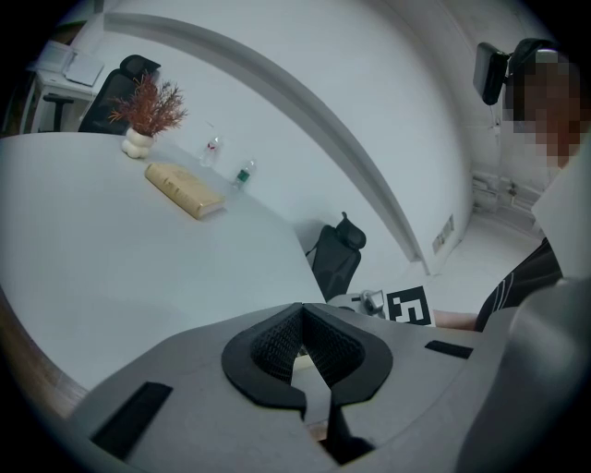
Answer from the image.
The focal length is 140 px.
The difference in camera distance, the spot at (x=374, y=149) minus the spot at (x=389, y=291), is 0.616 meters.
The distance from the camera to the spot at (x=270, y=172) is 0.857 meters.
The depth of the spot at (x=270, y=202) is 0.943 meters.
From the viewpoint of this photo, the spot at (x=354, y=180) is 1.006 meters away.
